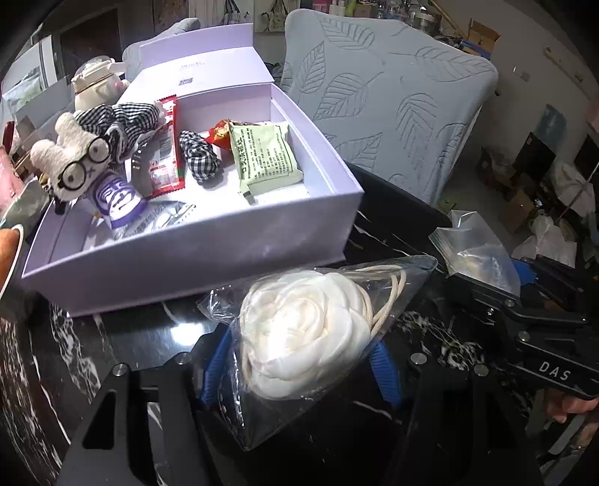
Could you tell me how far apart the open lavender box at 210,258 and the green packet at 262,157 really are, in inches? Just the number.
4.0
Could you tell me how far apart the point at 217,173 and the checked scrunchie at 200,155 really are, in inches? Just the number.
1.0
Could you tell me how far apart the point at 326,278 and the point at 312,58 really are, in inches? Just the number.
19.1
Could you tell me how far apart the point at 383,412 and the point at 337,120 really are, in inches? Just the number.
18.2
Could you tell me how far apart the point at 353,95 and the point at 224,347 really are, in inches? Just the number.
18.2
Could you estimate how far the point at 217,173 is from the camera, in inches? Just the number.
7.4
